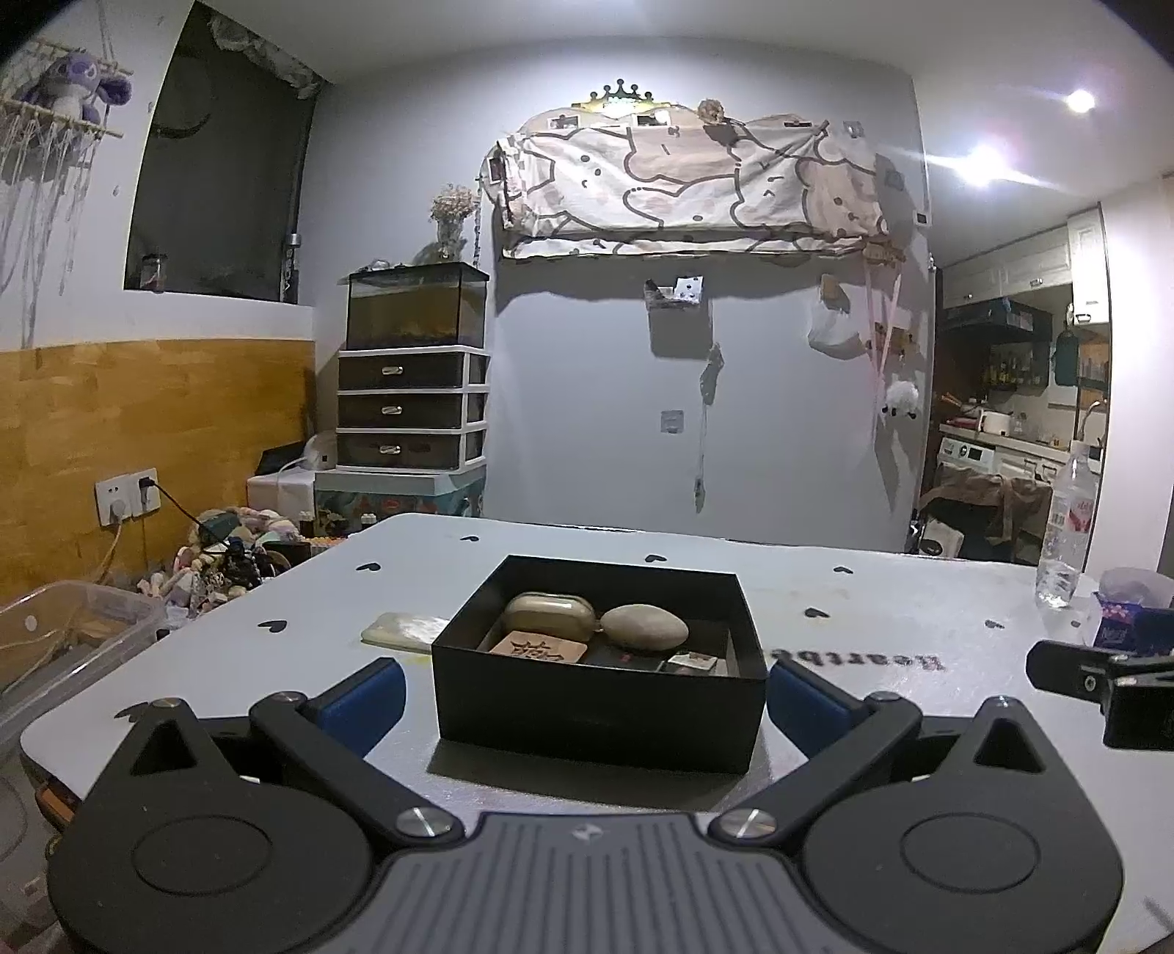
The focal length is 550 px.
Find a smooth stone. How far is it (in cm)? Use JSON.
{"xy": [646, 626], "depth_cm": 40.0}
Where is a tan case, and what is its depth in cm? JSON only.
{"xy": [549, 613], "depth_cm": 43.4}
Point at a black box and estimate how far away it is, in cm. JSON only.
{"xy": [599, 705], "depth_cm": 29.9}
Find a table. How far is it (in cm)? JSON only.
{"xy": [881, 588], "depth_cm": 61.3}
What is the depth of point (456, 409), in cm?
116.5
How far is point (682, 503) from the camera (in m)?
1.353
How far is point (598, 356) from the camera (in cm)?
129.5
